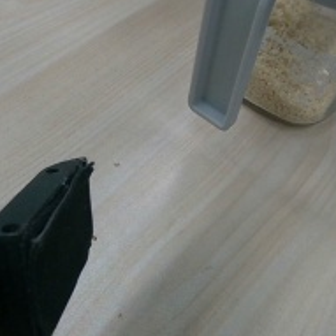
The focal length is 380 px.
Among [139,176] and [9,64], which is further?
[9,64]

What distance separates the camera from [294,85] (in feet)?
0.545

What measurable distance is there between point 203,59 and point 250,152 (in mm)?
57

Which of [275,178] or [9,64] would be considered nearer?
[275,178]

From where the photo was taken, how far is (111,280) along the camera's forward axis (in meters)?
0.146

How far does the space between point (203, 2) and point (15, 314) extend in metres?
0.224

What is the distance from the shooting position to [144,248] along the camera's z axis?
153mm

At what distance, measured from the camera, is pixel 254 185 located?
170 millimetres

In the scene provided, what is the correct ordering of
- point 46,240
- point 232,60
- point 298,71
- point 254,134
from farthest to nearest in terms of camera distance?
1. point 254,134
2. point 298,71
3. point 232,60
4. point 46,240

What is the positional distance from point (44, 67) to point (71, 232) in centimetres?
14.5

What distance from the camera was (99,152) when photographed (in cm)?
17.7

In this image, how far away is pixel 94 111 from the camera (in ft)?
0.625

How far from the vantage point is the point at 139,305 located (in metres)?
0.142

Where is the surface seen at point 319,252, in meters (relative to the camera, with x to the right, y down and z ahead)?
(0.062, 0.035, 0.154)

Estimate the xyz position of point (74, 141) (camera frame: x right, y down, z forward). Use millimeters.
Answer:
(-43, -12, 180)

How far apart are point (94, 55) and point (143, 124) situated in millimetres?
56

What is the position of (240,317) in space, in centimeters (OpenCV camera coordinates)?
(2.7, 5.5, 14.0)

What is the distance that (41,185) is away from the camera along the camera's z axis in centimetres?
8.2

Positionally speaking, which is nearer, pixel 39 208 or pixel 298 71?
pixel 39 208

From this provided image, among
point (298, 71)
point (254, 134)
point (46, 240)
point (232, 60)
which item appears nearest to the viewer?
point (46, 240)

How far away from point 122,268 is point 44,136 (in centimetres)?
7.4

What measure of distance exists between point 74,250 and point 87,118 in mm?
111

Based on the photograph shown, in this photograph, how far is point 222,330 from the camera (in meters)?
0.138
